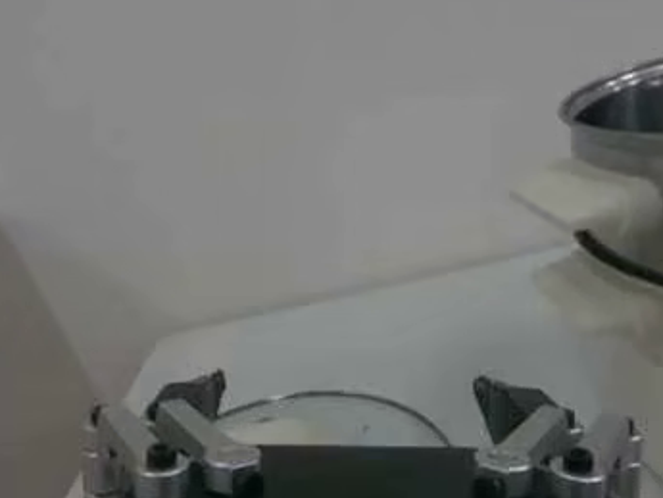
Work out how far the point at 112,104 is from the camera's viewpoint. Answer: 71.0 cm
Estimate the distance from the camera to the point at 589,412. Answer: 46.3 cm
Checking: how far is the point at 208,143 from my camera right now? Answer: 71.9 cm
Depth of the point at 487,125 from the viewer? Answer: 70.4 cm
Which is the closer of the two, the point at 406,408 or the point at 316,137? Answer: The point at 406,408
